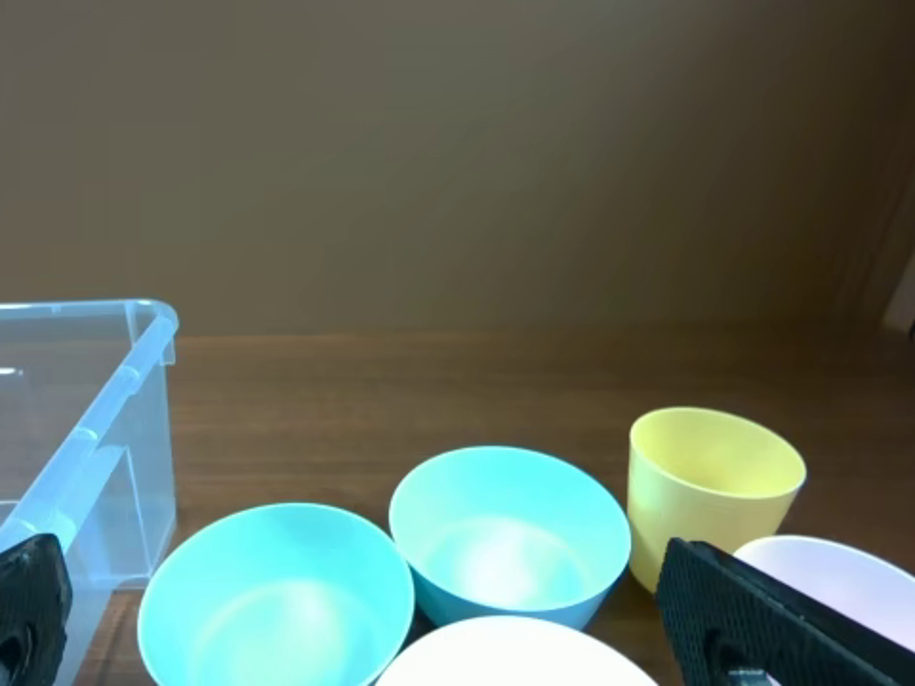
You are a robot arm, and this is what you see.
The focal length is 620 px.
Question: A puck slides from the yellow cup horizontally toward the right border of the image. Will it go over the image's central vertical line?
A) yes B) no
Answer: B)

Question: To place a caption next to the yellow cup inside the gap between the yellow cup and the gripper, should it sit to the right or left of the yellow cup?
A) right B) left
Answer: B)

